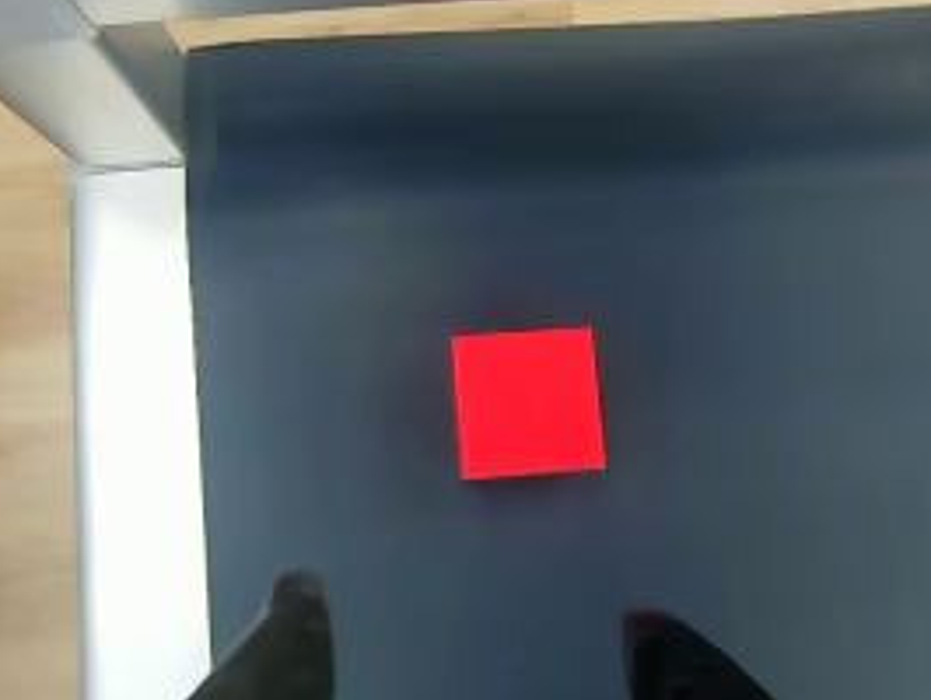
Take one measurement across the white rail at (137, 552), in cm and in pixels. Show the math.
Real size: about 3.0 cm
Edge pixels: (81, 554), (204, 550)
Size in pixels = sqrt((204 - 81)^2 + (554 - 550)^2) = 123 px
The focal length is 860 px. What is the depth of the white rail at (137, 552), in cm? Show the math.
Depth = focal length * real size / size in pixels = 860 * 3.0 / 123 = 21.0 cm
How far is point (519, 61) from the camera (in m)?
0.224
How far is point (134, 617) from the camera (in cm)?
20.3
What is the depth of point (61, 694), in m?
0.904
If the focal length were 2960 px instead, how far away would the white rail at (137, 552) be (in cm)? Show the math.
Depth = focal length * real size / size in pixels = 2960 * 3.0 / 123 = 72.2 cm
